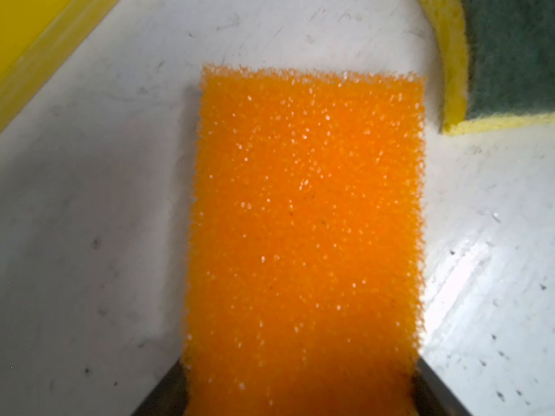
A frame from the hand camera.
Operator: Distance from the spot at pixel column 543, row 138 to the orange-topped sponge @ column 306, row 232?
Robot: About 9.4cm, straight-line.
Operator: So is the orange-topped sponge @ column 306, row 232 further from the camera than 3cm, would you say?
Robot: Yes.
Operator: Camera distance of the spot at pixel column 543, row 138?
Robot: I'd say 9.3cm.
Operator: The spot at pixel column 512, row 190 is how far from the camera?
Robot: Estimated at 9.4cm.
Operator: How far does the spot at pixel column 101, row 233 lie from the point of view of this shot?
Robot: The camera is 10.3cm from the spot at pixel column 101, row 233.
